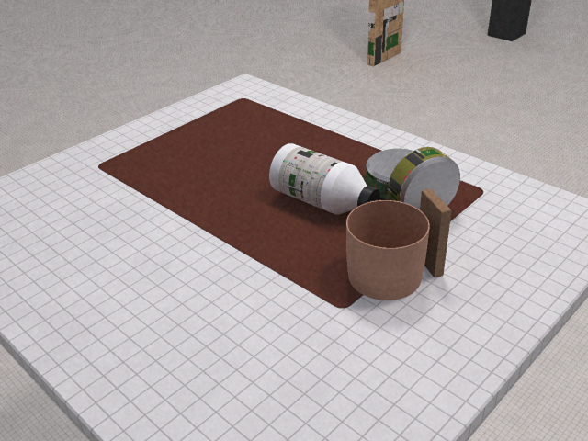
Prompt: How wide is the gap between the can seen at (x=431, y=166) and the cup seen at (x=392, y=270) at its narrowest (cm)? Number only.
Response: 4.8

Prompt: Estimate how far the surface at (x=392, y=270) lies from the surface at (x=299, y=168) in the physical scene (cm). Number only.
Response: 20.4

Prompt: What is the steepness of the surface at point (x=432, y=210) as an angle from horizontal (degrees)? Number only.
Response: 89

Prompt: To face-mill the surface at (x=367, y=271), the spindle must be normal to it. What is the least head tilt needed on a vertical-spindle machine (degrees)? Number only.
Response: 88

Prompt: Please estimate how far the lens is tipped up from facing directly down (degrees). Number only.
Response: 54

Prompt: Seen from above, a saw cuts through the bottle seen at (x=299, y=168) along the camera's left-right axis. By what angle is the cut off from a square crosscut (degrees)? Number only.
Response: 50

